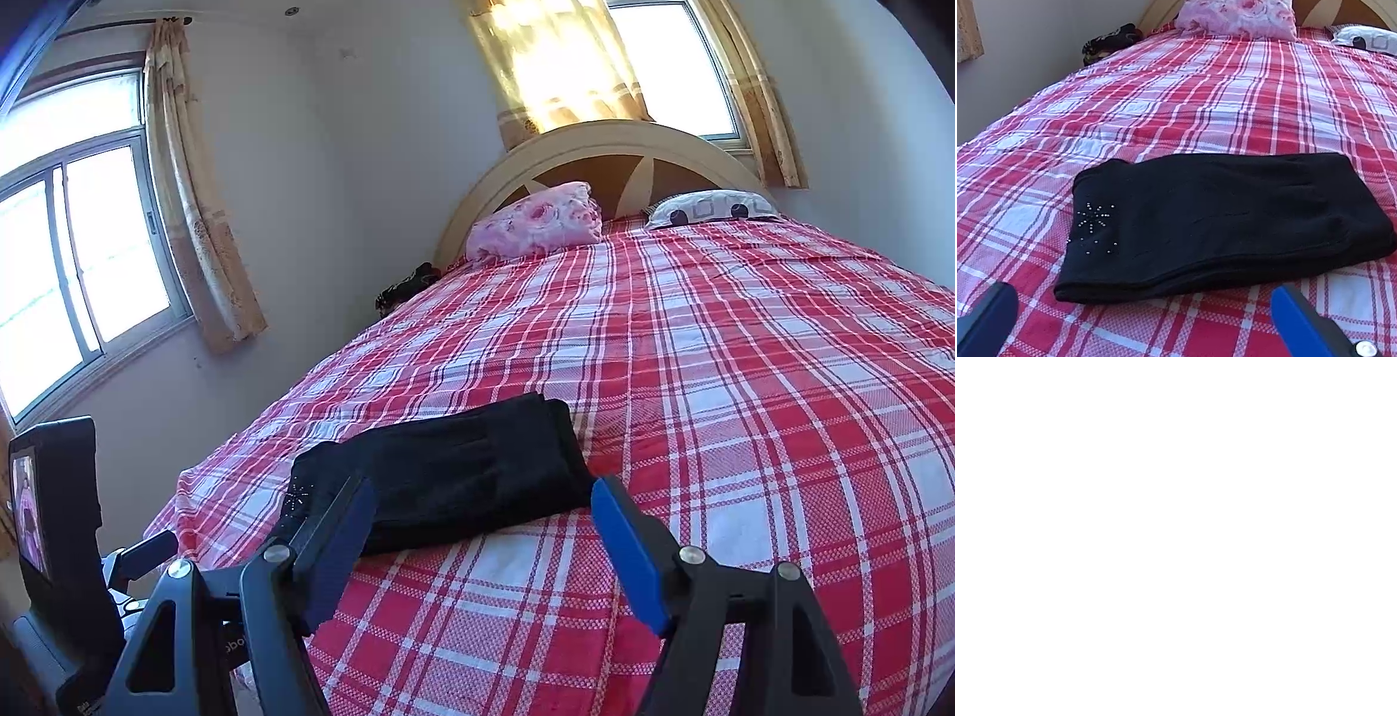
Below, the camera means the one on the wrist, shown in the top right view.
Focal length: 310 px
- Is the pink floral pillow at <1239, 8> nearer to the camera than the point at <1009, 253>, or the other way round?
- the point at <1009, 253>
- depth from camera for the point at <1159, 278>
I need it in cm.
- 19.8 centimetres
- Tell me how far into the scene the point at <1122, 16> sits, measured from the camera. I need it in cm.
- 175.8 centimetres
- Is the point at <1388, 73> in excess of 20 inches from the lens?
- yes
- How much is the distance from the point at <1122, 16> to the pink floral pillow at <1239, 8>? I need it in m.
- 0.948 metres
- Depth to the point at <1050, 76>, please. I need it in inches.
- 64.4 inches
